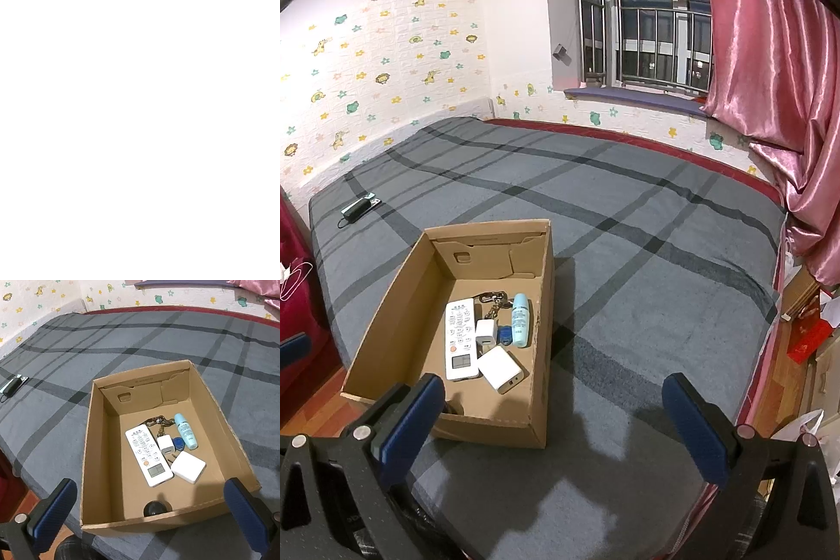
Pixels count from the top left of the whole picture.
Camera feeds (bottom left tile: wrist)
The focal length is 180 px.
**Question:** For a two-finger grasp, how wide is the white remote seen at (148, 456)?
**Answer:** Approximately 4.8 cm

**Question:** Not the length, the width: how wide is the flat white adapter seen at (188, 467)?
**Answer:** Approximately 5.2 cm

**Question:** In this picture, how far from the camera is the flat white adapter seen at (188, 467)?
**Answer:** Approximately 29.7 cm

